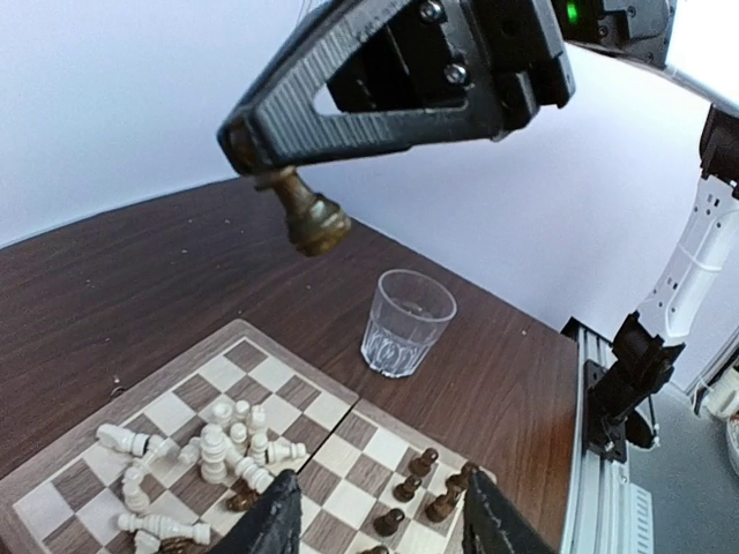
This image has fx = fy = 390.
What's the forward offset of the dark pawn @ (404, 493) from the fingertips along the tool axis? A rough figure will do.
4 inches
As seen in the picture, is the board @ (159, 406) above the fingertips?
yes
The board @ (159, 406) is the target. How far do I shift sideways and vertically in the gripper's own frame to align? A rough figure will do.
7 inches left / 4 inches down
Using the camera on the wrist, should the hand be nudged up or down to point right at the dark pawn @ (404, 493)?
down
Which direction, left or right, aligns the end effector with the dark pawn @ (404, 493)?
right
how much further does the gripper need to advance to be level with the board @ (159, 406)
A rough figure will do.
5 inches
